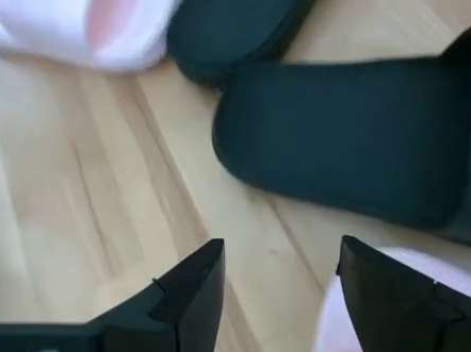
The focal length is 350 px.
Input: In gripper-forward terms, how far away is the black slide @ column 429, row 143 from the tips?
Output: 6.6 cm
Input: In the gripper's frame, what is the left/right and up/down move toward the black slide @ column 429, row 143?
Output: 7.7 cm right, 2.0 cm up
